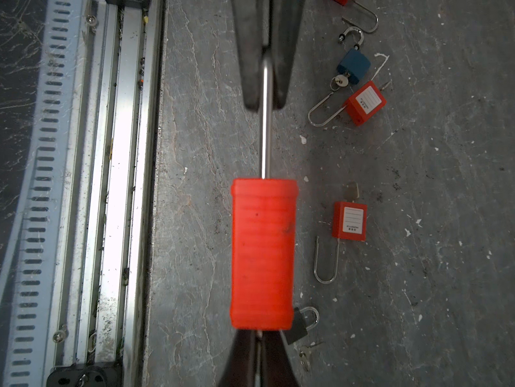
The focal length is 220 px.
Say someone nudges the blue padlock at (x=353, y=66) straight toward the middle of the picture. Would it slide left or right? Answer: left
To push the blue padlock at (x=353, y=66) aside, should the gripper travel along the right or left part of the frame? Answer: right
